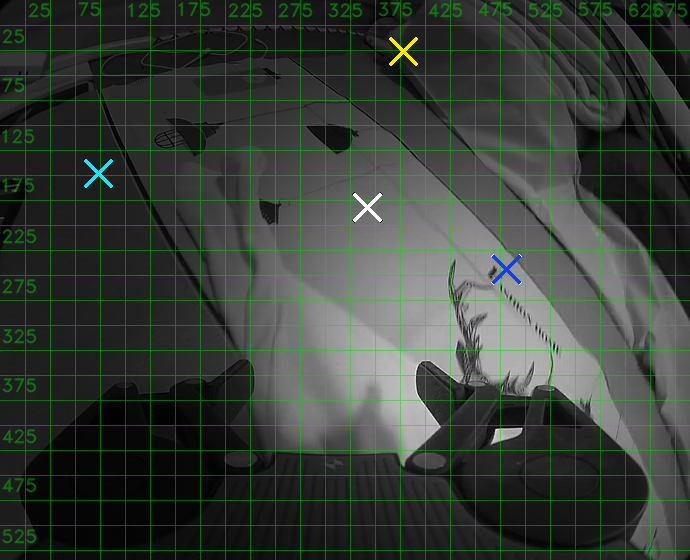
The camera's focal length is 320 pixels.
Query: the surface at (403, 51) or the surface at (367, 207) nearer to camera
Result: The surface at (367, 207)
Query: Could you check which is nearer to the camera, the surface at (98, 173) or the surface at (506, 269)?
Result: The surface at (98, 173)
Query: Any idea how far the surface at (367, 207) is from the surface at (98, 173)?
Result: 10.3 in
